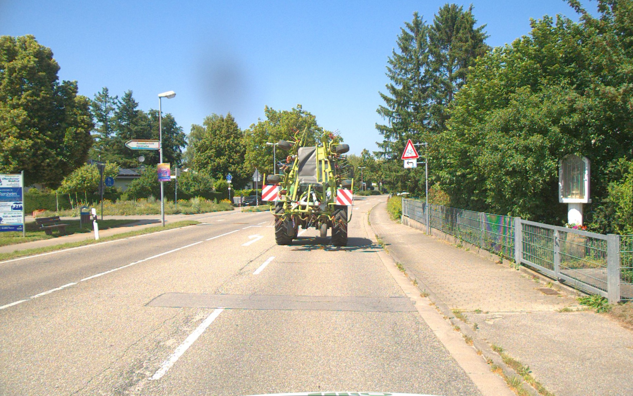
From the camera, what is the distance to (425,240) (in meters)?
18.0

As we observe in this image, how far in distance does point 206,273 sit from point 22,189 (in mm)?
16619

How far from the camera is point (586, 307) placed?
7.11m

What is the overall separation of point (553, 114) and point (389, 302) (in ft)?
18.2

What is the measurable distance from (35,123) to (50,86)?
2.58 metres

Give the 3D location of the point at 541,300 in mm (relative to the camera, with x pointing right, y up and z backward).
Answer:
(3179, -1453, -7700)

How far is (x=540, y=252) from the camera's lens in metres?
10.2

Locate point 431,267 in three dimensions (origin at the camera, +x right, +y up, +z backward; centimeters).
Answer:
(236, -149, -1143)

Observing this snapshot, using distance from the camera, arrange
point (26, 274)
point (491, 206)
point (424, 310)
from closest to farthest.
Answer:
1. point (424, 310)
2. point (26, 274)
3. point (491, 206)

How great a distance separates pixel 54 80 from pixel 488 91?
24.7 metres

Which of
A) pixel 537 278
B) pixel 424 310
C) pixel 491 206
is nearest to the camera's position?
pixel 424 310

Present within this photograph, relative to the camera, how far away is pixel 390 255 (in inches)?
561

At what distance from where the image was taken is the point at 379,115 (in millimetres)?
55334

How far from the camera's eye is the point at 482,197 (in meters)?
14.0

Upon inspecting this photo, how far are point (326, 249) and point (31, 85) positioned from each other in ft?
64.3

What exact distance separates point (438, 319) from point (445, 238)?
447 inches

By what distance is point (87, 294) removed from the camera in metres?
8.43

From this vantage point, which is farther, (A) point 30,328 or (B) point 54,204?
(B) point 54,204

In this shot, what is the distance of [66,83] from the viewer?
29564 mm

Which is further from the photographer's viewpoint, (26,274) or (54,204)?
(54,204)

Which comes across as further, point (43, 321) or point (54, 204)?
point (54, 204)

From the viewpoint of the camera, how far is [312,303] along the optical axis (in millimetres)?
7687

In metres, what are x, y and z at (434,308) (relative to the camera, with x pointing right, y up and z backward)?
(1.60, -1.54, -7.55)
